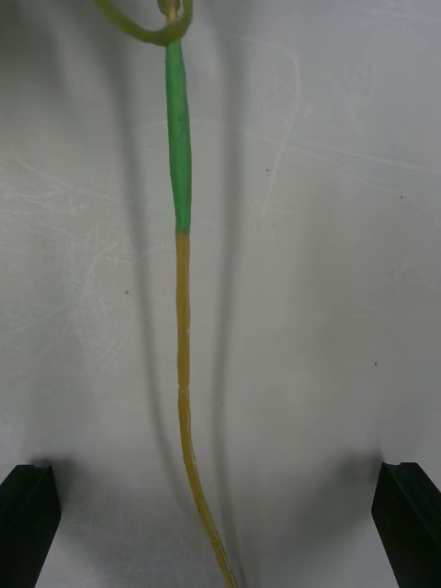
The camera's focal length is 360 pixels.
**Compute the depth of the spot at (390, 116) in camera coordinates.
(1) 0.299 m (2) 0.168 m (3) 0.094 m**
(3) 0.094 m

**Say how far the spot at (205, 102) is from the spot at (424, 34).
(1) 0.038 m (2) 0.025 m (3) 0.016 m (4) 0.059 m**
(4) 0.059 m

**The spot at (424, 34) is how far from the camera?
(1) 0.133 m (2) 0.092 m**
(2) 0.092 m

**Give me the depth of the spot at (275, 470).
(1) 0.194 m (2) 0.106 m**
(2) 0.106 m

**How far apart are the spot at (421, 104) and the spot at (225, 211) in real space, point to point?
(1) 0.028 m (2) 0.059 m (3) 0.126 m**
(2) 0.059 m

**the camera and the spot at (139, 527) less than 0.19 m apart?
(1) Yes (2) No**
(1) Yes

